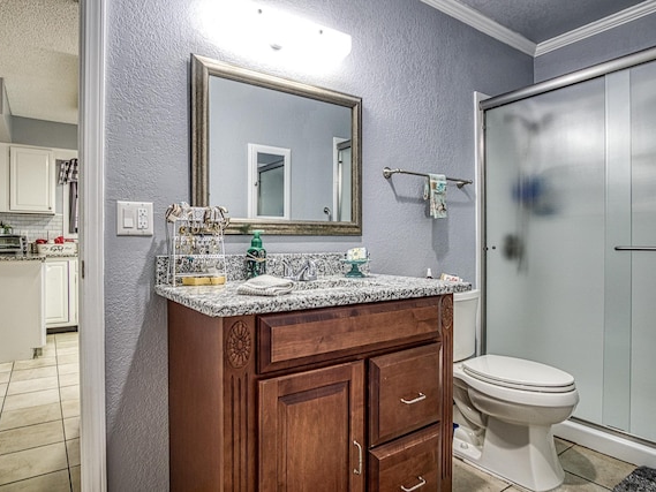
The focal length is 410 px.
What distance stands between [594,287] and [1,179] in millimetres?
5601

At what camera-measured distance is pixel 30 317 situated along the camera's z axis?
352cm

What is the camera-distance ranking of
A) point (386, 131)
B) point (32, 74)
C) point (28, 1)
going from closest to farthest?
point (386, 131), point (28, 1), point (32, 74)

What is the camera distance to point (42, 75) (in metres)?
3.71

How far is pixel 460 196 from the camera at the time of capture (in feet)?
8.09

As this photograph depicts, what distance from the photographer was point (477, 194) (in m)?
2.55

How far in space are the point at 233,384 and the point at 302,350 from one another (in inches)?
7.7

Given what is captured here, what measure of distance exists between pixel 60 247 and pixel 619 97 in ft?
17.3

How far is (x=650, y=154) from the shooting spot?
193 cm

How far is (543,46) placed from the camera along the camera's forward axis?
2839 millimetres

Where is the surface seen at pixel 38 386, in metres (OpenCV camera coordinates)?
(-2.05, 1.00, 2.91)

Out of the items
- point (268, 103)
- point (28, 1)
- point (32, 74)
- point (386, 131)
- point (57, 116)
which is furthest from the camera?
point (57, 116)

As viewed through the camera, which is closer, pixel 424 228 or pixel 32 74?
pixel 424 228

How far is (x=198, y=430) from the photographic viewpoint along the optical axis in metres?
1.15

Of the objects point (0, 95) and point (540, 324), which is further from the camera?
point (0, 95)

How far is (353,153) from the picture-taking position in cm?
192

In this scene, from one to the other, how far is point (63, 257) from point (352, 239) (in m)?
4.09

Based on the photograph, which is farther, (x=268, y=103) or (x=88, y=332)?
(x=268, y=103)

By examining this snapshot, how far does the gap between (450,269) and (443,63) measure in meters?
1.17

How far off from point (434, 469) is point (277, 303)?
35.1 inches

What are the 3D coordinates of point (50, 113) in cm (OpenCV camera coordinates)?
(-325, -155, 479)

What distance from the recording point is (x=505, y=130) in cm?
248

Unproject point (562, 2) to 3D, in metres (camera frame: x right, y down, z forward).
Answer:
(1.32, -1.37, 2.33)
